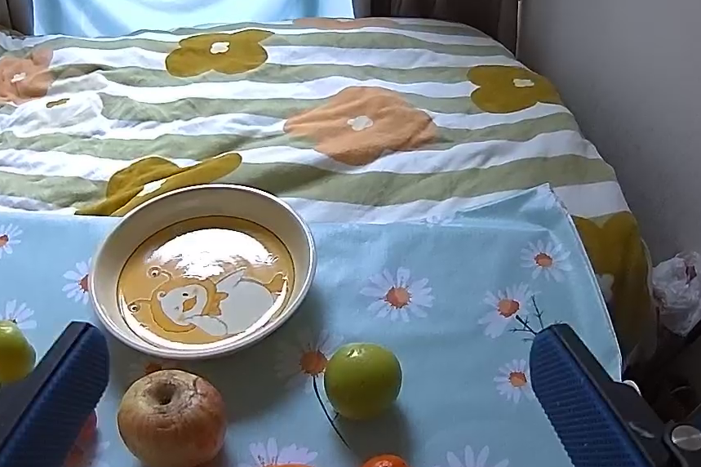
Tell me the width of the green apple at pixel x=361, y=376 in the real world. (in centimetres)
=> 5.2
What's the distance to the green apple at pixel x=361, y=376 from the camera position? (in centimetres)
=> 31.1
